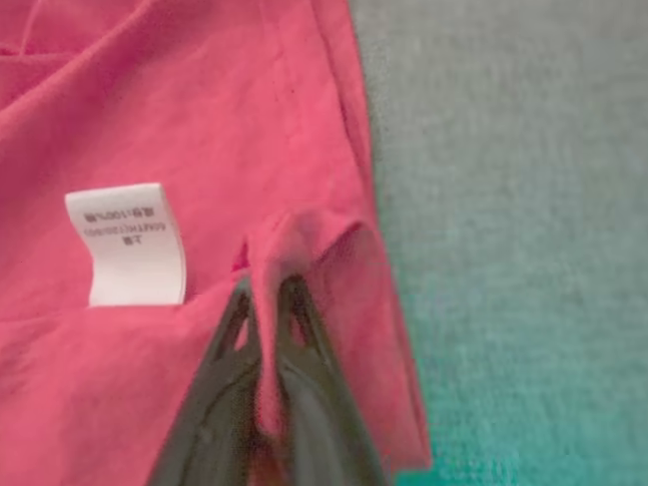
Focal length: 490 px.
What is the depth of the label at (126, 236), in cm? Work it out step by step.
True size ≈ 3.0 cm
Opposite edges: (115, 187), (143, 305)
Size in pixels = sqrt((143 - 115)^2 + (305 - 187)^2) = 121 px
Distance = focal length * true size / size in pixels = 490 * 3.0 / 121 = 12.1 cm
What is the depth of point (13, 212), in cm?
14.7
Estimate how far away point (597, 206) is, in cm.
10.8
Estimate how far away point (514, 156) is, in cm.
11.8
